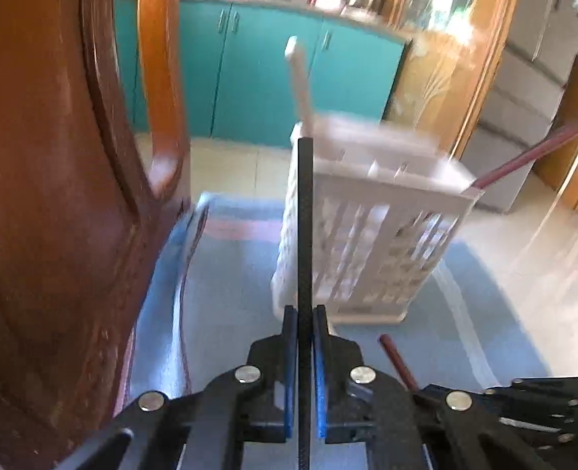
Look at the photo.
is there a black chopstick here Yes
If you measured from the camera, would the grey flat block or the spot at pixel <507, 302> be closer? Grey flat block not found
At which pixel can you see the white slatted utensil basket, and how far away, in centimetres? <366, 236>, 20.8 cm
